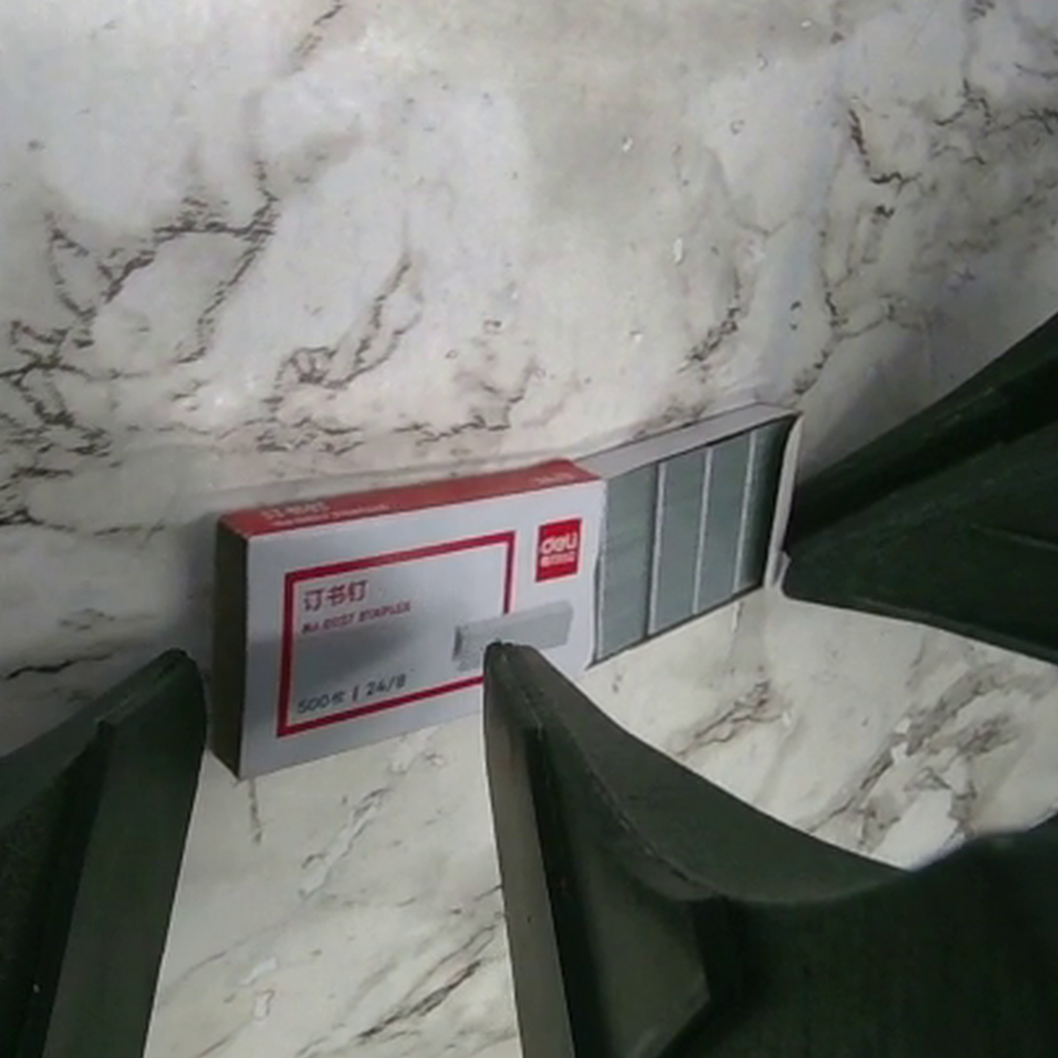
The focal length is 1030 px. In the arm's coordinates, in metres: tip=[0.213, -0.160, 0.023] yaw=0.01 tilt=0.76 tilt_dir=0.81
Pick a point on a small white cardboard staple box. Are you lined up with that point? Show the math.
Small white cardboard staple box: pixel (364, 602)
Where the gripper would land, going straight down: (326, 656)
Offset right in the picture ≈ 0.007 m
Offset up in the picture ≈ 0.008 m
Picture right, in the arm's axes = (cos(yaw), sin(yaw)) = (cos(0.01), sin(0.01)) = (1.000, 0.010)
Picture up, in the arm's axes = (-sin(yaw), cos(yaw)) = (-0.010, 1.000)
Move = offset right * picture right + offset up * picture up = 0.007 * (1.000, 0.010) + 0.008 * (-0.010, 1.000) = (0.007, 0.008) m
New position = tip + move = (0.213, -0.160) + (0.007, 0.008) = (0.220, -0.152) m
Length of the move = sqrt(0.007^2 + 0.008^2) = 0.011 m
Lined up (within 0.02 m)? 0.011 < 0.02, so yes
